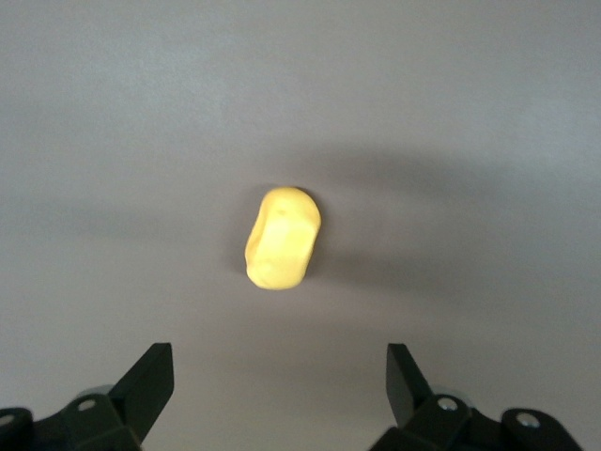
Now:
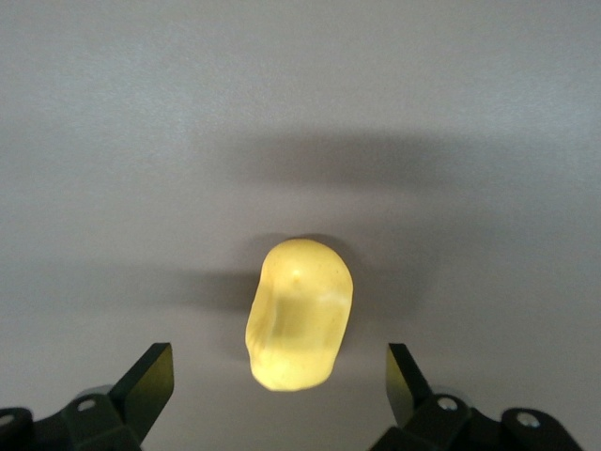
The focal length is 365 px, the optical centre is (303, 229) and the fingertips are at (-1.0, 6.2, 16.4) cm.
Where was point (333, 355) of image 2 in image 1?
[304, 263]
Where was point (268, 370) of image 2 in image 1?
[257, 269]
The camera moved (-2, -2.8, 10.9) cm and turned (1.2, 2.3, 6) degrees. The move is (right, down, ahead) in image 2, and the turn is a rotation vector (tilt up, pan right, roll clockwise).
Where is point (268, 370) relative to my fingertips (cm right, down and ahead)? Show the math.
Match in image 1: (257, 269)
Lens distortion: small
Without the rotation = (257, 269) rotated by (-1.2, -2.3, -6) degrees = (247, 282)
Parallax in y = 282 − 370 = -88 px
Pixels from centre = 282 − 229 = 53 px
Depth = (focal length × move down − pixels from centre × move ahead) ÷ parallax = (365 × (-2.8) − 53 × 10.9) ÷ (-88) = (-1022 − 577.7) ÷ (-88) = -1599.7 ÷ (-88) = 18.2 cm
Right of the camera = (x − centre x) × depth ÷ focal length = (268 − 303) × 18.2 ÷ 365 = -1.7 cm
Down from the camera = (y − centre y) × depth ÷ focal length = (370 − 229) × 18.2 ÷ 365 = 7.0 cm
From the fingertips = (right, down, depth) − fingertips = (-1.7, 7.0, 18.2) − (-1.0, 6.2, 16.4) = (-0.7, 0.8, 1.8) cm
Would closing now pinch that exact spot? no
